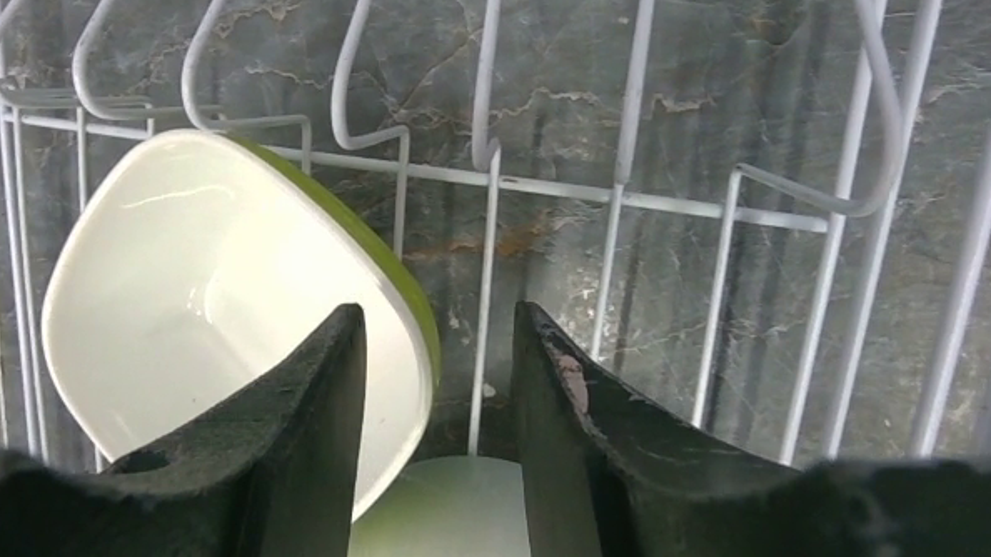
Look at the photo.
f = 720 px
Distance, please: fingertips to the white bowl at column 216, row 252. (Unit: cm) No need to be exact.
approximately 10 cm
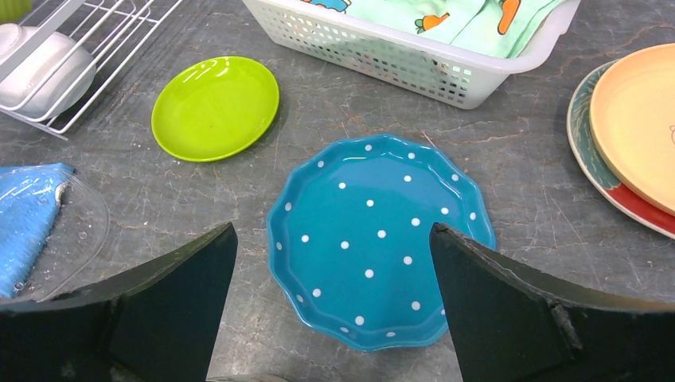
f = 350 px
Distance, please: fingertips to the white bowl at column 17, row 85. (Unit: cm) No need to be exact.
approximately 42 cm
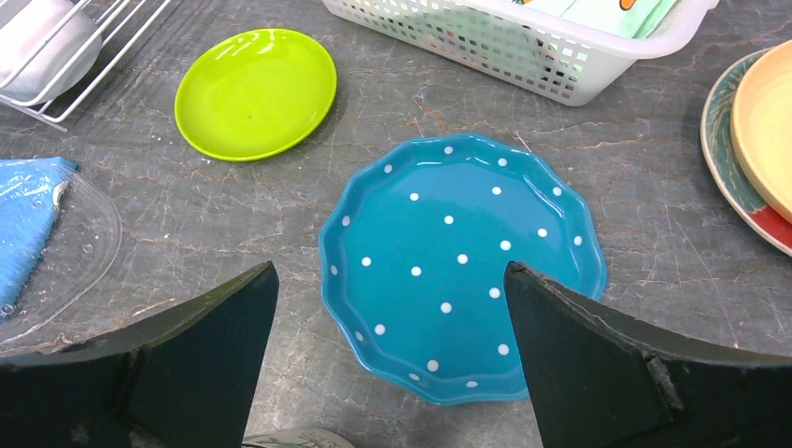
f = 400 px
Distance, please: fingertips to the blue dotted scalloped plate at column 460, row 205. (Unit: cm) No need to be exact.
approximately 17 cm
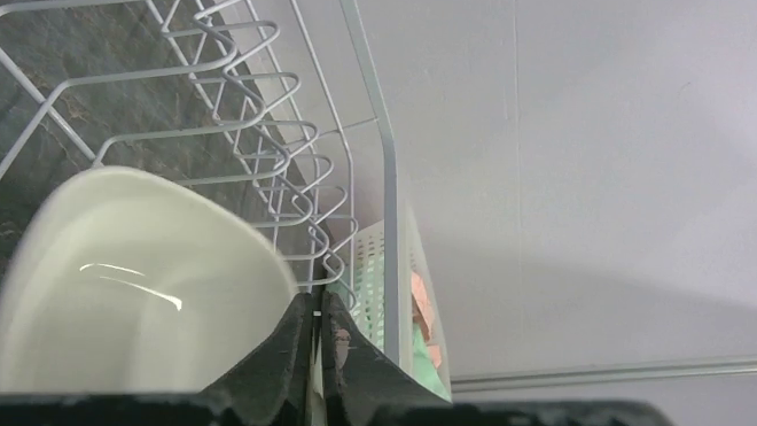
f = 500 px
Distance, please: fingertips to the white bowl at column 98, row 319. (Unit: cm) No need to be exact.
approximately 8 cm
